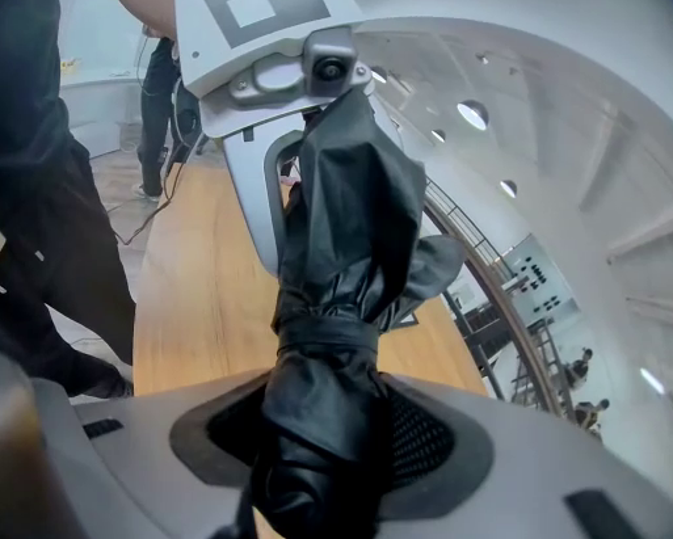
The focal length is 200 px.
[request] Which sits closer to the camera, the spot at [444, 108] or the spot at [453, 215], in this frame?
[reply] The spot at [444, 108]
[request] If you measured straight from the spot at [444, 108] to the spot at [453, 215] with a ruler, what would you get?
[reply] 3.155 m
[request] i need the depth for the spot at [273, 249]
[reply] 0.119 m
